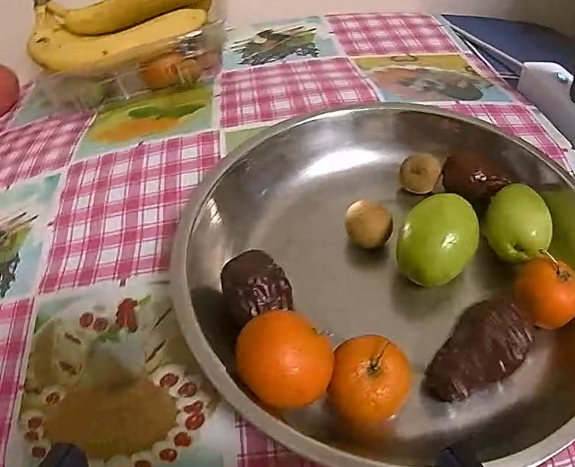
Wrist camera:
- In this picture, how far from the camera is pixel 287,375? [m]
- Its depth is about 0.15 m.
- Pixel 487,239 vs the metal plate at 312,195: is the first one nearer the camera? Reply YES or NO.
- YES
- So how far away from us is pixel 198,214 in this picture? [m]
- Depth: 0.23 m.
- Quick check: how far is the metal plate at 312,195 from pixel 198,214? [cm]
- My estimate is 8 cm.
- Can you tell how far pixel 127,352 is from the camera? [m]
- The depth is 0.22 m.
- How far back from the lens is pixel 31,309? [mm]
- It's about 242 mm away.
